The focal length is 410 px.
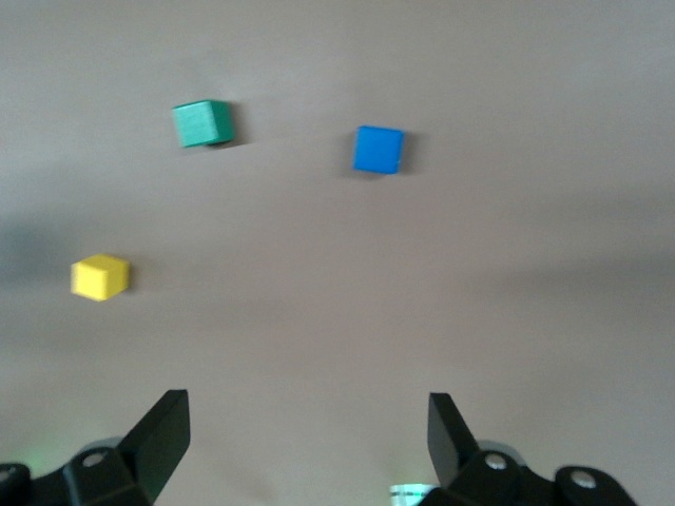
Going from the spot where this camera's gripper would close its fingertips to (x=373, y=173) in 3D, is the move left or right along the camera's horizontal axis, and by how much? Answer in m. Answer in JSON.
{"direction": "right", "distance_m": 0.054}

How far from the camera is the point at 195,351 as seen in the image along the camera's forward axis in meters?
0.653

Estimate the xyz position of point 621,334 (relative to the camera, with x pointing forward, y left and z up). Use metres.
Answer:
(0.519, -0.362, -0.103)

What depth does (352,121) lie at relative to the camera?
1.665ft

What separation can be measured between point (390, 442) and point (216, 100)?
55.0 centimetres

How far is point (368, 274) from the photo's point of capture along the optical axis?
56.0cm

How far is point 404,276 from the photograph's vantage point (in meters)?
0.551

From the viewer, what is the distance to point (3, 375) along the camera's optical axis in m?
0.756

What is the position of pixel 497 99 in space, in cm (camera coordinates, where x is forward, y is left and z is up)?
(47.0, -18.2, 18.0)

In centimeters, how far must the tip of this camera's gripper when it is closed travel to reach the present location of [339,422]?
51.9

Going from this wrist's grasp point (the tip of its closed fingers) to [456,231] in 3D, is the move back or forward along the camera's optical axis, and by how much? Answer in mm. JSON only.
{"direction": "forward", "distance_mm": 358}

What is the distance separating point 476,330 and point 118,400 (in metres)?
0.619

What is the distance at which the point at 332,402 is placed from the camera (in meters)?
0.631

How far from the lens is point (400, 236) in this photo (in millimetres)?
537

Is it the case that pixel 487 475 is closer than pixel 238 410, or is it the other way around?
pixel 487 475

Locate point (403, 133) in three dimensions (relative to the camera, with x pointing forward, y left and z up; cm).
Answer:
(45.7, -7.1, 13.6)

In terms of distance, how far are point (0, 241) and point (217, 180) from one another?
412 millimetres

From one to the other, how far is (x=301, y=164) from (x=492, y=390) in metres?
0.411

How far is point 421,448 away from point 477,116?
487mm

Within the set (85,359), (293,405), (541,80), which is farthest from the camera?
(85,359)

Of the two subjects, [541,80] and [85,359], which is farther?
[85,359]

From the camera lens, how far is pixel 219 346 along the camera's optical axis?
2.104 ft

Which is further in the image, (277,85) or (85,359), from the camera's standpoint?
(85,359)

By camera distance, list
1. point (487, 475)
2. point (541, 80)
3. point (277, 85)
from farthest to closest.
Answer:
1. point (277, 85)
2. point (541, 80)
3. point (487, 475)

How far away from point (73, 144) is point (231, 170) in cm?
24.8

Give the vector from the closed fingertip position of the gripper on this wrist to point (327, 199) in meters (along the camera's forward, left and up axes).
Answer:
(0.378, 0.006, 0.132)

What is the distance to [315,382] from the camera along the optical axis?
24.66 inches
